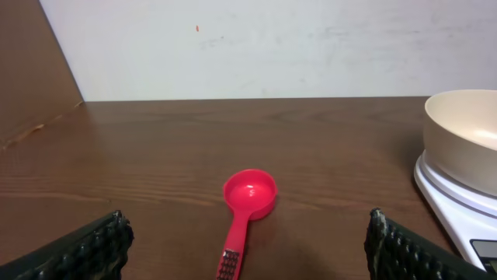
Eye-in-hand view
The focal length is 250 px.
Is the bowl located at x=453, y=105 less than 27 centimetres from where the fingers end?
no
Which is closer to your fingertips, the red plastic scoop or the scale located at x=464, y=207? Reply in plain English.
It's the red plastic scoop that's closer.
